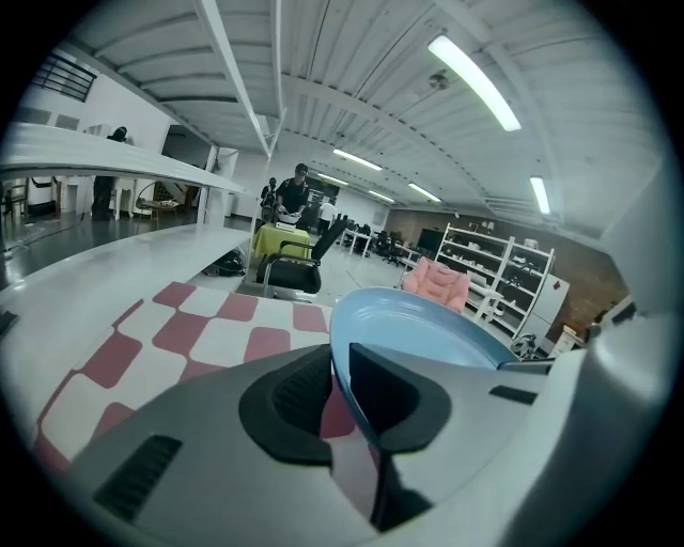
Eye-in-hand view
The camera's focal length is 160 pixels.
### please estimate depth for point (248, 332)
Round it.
0.2 meters, roughly.

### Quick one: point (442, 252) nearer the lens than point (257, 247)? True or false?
False.

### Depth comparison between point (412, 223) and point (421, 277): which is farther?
The farther one is point (412, 223).

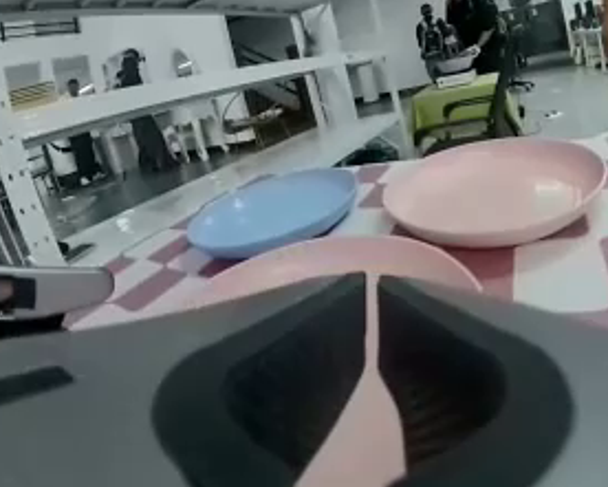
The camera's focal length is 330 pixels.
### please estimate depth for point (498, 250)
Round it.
0.3 meters, roughly.

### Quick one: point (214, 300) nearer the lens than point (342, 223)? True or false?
True.

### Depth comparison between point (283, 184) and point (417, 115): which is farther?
The farther one is point (417, 115).

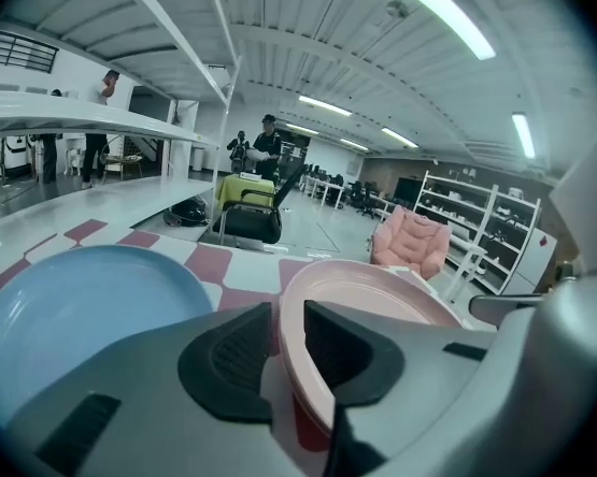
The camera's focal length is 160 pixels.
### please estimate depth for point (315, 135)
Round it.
4.9 meters, roughly.

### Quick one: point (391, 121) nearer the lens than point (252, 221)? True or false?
False.

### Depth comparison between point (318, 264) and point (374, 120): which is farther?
The farther one is point (374, 120).

